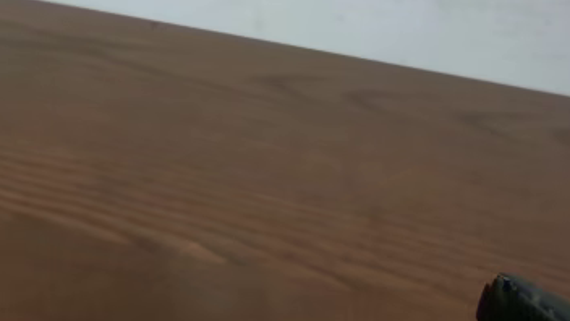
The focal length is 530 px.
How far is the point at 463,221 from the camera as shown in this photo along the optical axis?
40.6 centimetres

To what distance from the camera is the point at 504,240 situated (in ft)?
1.298

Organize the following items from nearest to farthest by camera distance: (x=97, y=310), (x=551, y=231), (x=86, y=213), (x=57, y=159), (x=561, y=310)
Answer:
(x=561, y=310)
(x=97, y=310)
(x=86, y=213)
(x=57, y=159)
(x=551, y=231)

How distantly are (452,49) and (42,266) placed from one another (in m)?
0.491

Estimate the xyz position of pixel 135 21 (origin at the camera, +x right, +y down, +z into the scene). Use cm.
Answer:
(-17.6, -16.2, 59.4)

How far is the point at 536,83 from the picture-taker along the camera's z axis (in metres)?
0.627

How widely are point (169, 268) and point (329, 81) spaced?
11.96 inches

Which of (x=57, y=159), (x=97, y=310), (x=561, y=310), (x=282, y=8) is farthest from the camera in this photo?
(x=282, y=8)

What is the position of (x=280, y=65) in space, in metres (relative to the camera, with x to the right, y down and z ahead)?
(-0.006, -0.103, 0.567)

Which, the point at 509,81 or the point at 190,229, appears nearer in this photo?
the point at 190,229

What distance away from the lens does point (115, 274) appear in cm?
30.2

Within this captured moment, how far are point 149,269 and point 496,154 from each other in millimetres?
335

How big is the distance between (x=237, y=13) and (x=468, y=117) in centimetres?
27.5

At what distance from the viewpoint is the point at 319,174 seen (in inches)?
16.50

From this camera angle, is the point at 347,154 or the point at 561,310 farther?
the point at 347,154

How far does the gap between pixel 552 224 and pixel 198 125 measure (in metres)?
0.288

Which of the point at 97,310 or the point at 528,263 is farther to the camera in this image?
the point at 528,263

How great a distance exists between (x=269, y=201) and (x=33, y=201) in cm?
16.1

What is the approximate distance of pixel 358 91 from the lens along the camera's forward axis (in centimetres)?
54.8

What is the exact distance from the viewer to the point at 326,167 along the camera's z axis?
1.407ft

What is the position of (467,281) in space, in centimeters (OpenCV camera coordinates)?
(11.5, 7.6, 35.6)

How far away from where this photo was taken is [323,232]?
366 mm

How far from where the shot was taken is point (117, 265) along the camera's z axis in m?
0.308
